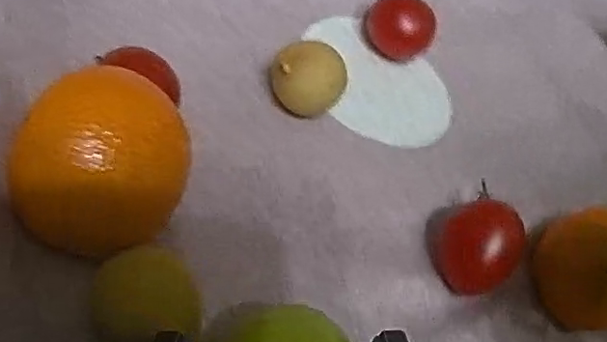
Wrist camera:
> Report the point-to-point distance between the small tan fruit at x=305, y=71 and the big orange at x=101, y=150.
The real-world distance between the small tan fruit at x=305, y=71 and the big orange at x=101, y=150 is approximately 0.092 meters.
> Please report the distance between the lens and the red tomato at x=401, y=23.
The red tomato at x=401, y=23 lies at roughly 0.238 meters from the camera.
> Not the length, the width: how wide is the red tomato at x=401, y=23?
From the image, the width of the red tomato at x=401, y=23 is estimated at 0.029 meters.
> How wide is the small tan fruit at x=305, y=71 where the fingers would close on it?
The span of the small tan fruit at x=305, y=71 from edge to edge is 0.027 meters.
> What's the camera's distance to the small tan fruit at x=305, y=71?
The camera sees the small tan fruit at x=305, y=71 at a depth of 0.196 meters.
